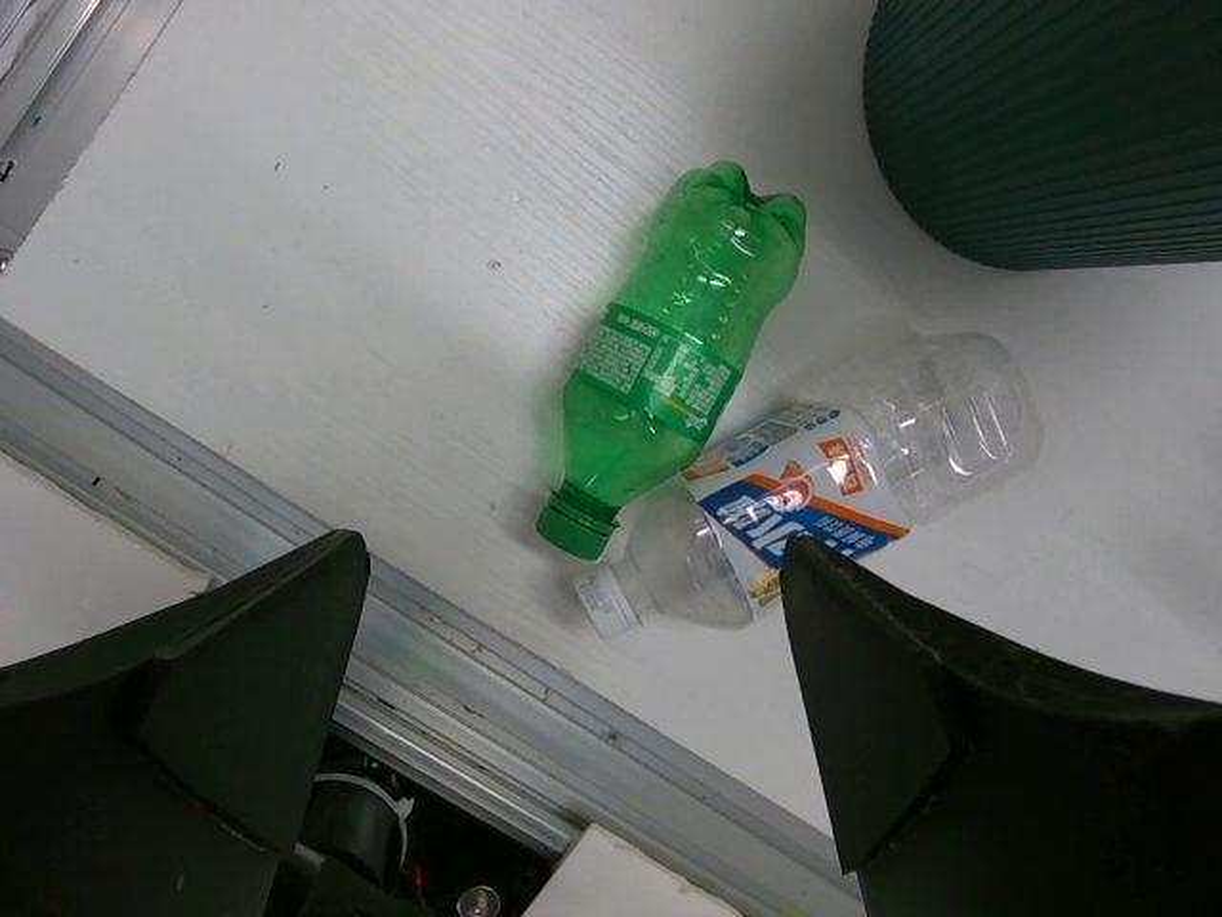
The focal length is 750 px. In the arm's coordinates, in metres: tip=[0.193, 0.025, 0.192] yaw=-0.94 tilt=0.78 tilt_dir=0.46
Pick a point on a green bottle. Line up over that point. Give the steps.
Green bottle: at (655, 377)
Spot straight below the gripper: (516, 453)
Gap right in the picture ≈ 0.047 m
Gap up in the picture ≈ 0.034 m
Picture right, in the arm's axes = (cos(yaw), sin(yaw)) = (cos(-0.94), sin(-0.94)) = (0.590, -0.808)
Picture up, in the arm's axes = (-sin(yaw), cos(yaw)) = (0.808, 0.590)
Move = gap right × picture right + gap up × picture up = 0.047 × (0.590, -0.808) + 0.034 × (0.808, 0.590) = (0.055, -0.018) m
New position = tip + move = (0.193, 0.025) + (0.055, -0.018) = (0.248, 0.007) m
Distance to move = √(0.055² + (-0.018)²) = 0.058 m
Already lined up (within 0.02 m)? 0.058 ≥ 0.02, so no
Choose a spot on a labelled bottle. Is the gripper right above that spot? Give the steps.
Labelled bottle: at (923, 425)
Spot straight below the gripper: (516, 453)
Gap right in the picture ≈ 0.154 m
Gap up in the picture ≈ 0.015 m
Picture right, in the arm's axes = (cos(yaw), sin(yaw)) = (cos(-0.94), sin(-0.94)) = (0.590, -0.808)
Picture up, in the arm's axes = (-sin(yaw), cos(yaw)) = (0.808, 0.590)
Move = gap right × picture right + gap up × picture up = 0.154 × (0.590, -0.808) + 0.015 × (0.808, 0.590) = (0.103, -0.116) m
New position = tip + move = (0.193, 0.025) + (0.103, -0.116) = (0.296, -0.091) m
Distance to move = √(0.103² + (-0.116)²) = 0.155 m
Lined up (within 0.02 m)? 0.155 ≥ 0.02, so no
